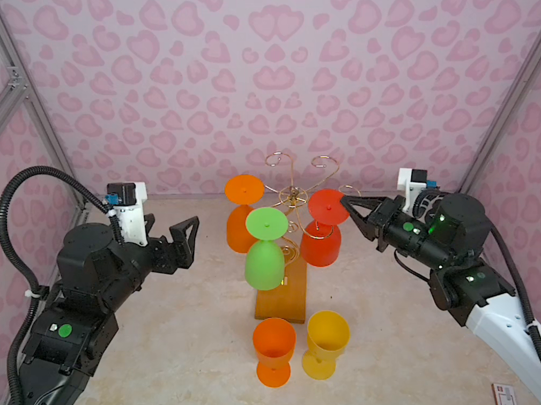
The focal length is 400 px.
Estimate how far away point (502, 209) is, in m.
1.095
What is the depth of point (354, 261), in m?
1.076
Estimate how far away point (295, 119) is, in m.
1.070
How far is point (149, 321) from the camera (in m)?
0.962
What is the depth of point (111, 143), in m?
1.112
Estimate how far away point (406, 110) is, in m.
1.049
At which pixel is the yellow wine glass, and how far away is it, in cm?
(327, 335), 83.5 cm
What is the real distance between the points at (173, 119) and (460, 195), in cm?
74.3
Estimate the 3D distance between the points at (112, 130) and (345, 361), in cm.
83.5
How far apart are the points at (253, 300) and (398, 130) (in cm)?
60.8
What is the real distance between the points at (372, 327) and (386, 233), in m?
0.389
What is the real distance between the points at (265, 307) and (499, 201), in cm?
71.2
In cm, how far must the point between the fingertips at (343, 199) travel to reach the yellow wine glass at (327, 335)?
30.1
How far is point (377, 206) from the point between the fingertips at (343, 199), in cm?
6.2
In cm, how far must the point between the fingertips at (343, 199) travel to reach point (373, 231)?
9.3
